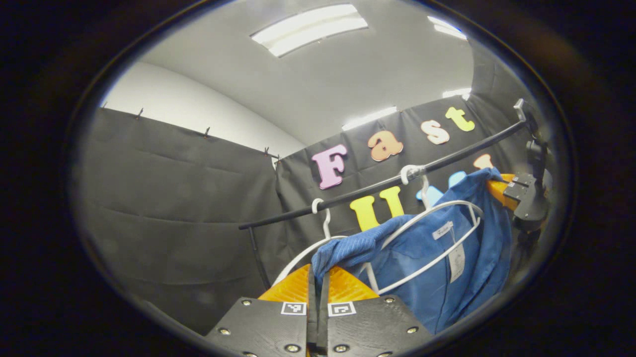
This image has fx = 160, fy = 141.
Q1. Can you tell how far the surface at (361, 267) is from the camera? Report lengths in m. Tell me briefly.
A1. Close to 0.13 m.

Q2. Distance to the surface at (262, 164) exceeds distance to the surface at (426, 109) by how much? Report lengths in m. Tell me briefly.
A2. 0.51 m farther.

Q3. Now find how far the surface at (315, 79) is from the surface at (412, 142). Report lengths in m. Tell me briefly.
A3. Estimated: 1.72 m.

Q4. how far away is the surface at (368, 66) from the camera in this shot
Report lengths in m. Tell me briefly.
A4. Roughly 1.48 m.

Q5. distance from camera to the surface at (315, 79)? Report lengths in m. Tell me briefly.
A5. Looks like 1.79 m.

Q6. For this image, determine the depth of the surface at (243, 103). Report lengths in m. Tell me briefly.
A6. Estimated at 2.13 m.

